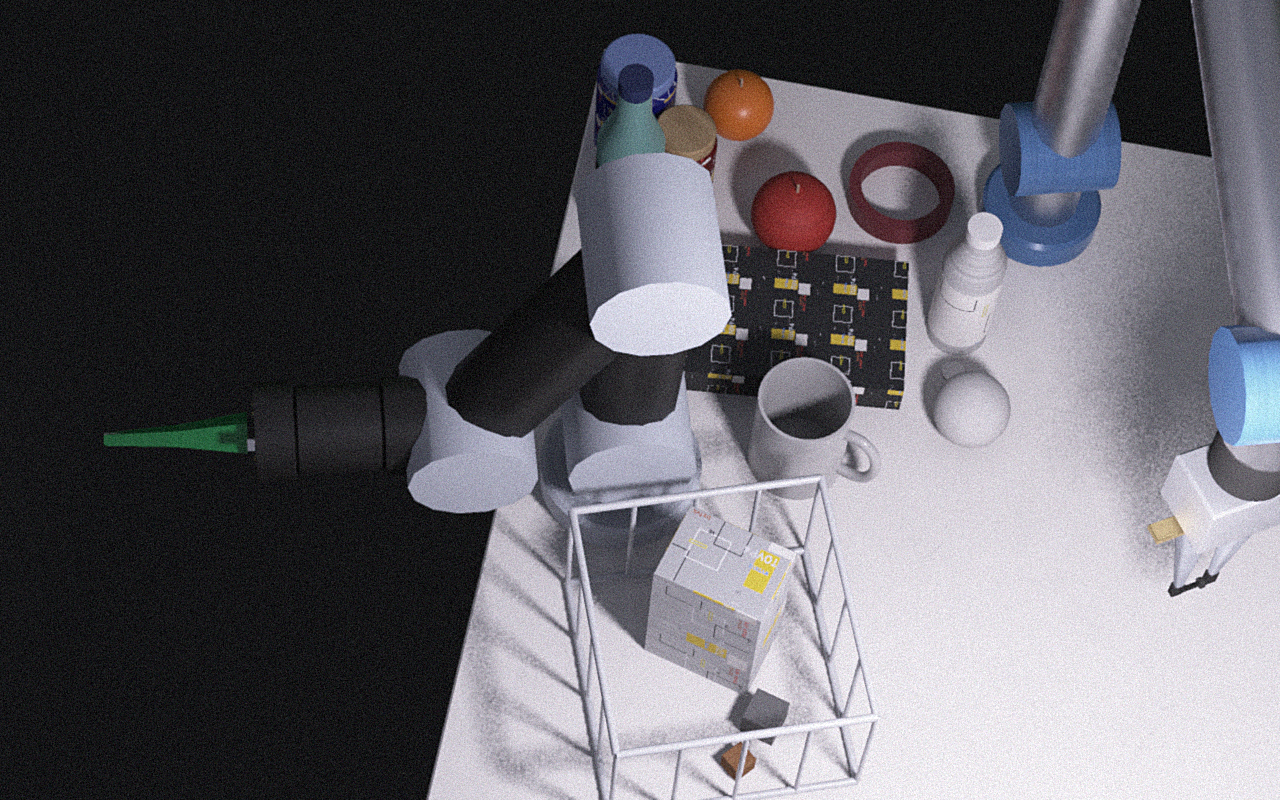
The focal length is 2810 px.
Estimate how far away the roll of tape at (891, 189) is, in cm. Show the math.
Actual span ≈ 9.7 cm
Edges: (849, 179), (951, 205)
Span in the image = √((951 - 849)² + (205 - 179)²) = 105 px
Depth = focal length × actual span / span in the image = 2810 × 9.7 / 105 = 259.6 cm
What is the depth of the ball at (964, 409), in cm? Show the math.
Actual span ≈ 6.7 cm
Edges: (933, 409), (1010, 409)
Span in the image = 1010 - 933 = 77 px
Depth = focal length × actual span / span in the image = 2810 × 6.7 / 77 = 244.5 cm
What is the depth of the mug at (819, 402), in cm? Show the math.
Actual span ≈ 9.8 cm
Edges: (813, 474), (824, 361)
Span in the image = √((824 - 813)² + (474 - 361)²) = 114 px
Depth = focal length × actual span / span in the image = 2810 × 9.8 / 114 = 241.6 cm
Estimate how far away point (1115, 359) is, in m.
2.535
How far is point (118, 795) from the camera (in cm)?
309.2
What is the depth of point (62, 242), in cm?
343.8
